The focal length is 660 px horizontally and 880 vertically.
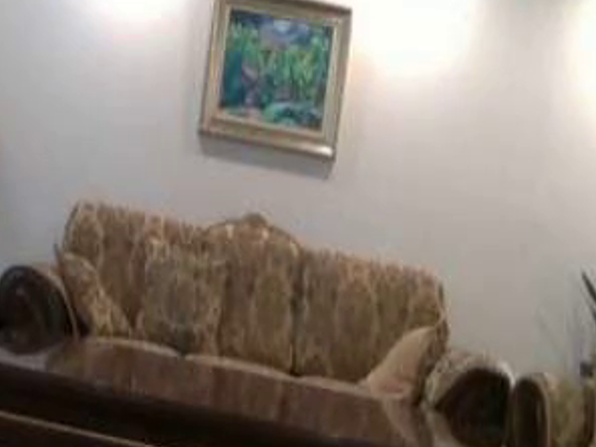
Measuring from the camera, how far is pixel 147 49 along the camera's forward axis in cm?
367.9

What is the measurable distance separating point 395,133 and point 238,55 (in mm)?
933

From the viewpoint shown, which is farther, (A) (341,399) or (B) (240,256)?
(B) (240,256)

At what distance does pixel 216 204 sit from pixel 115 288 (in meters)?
0.708

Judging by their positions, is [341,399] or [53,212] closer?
[341,399]

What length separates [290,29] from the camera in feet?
12.324

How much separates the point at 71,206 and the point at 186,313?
0.944 metres

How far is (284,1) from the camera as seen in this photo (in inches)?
148.21

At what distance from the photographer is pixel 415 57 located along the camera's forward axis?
383.8cm

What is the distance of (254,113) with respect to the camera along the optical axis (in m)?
3.730

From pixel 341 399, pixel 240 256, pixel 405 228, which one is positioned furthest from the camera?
pixel 405 228

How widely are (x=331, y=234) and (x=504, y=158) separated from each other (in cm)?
98.9

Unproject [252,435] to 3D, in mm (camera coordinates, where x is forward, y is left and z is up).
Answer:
(1645, 117, -405)

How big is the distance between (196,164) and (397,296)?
1222mm

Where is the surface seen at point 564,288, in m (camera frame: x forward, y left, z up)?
(3.860, -1.430, -0.278)

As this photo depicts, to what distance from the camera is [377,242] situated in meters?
3.777

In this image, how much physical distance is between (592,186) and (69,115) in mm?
2906

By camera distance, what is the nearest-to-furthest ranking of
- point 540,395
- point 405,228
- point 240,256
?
point 540,395 < point 240,256 < point 405,228

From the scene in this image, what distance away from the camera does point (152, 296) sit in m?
3.174

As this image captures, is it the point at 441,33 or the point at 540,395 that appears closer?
the point at 540,395

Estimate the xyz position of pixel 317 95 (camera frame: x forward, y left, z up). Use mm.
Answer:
(3764, -89, 531)

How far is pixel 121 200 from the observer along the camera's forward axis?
11.893ft

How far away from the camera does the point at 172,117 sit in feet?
12.069
